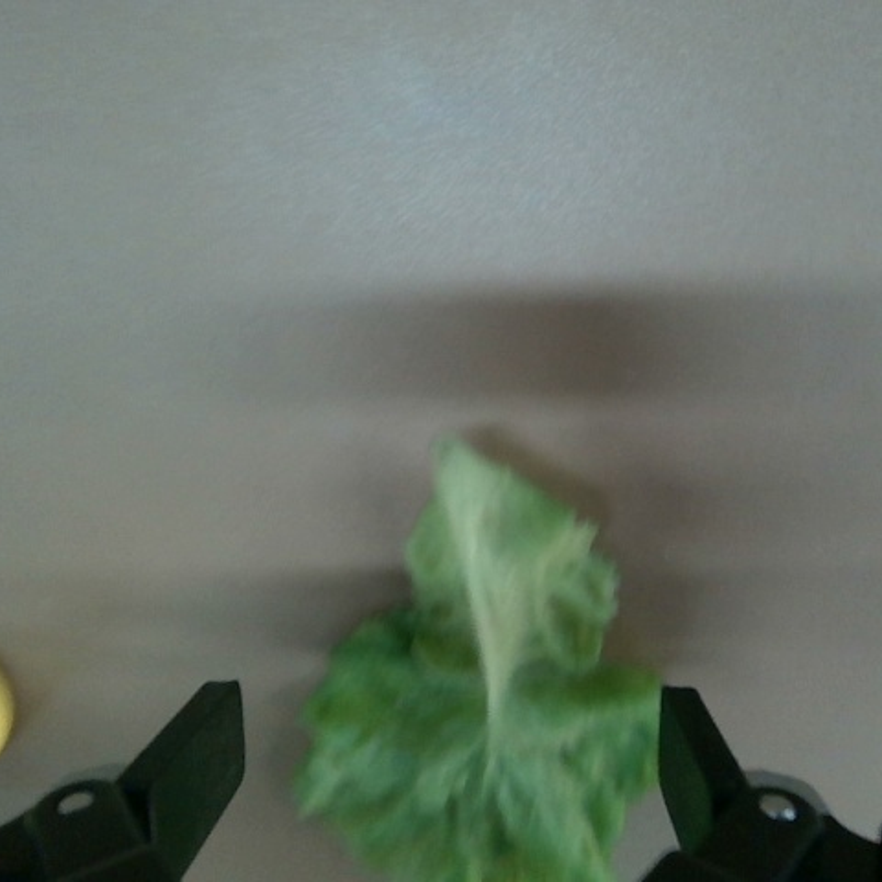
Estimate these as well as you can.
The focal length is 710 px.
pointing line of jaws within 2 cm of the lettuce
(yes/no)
No
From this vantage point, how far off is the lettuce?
21.4 cm
